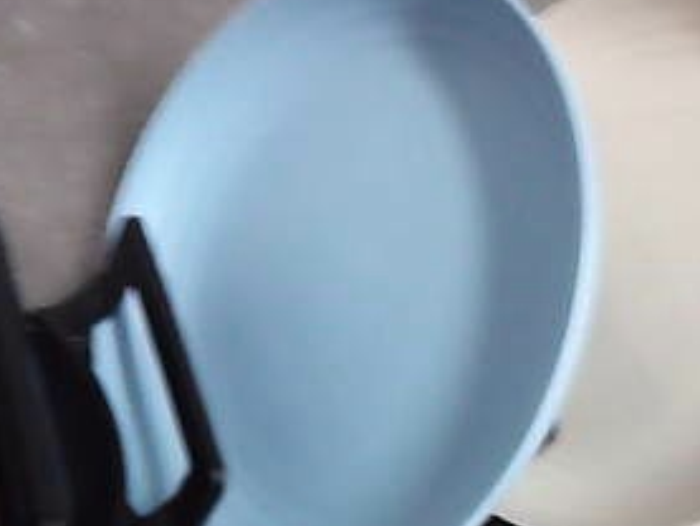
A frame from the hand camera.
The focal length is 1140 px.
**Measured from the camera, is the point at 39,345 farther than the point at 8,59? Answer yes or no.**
no

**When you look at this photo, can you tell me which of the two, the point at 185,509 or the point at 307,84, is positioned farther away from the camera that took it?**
point at 307,84

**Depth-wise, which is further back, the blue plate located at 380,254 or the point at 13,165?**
point at 13,165

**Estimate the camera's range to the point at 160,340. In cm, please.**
35.6

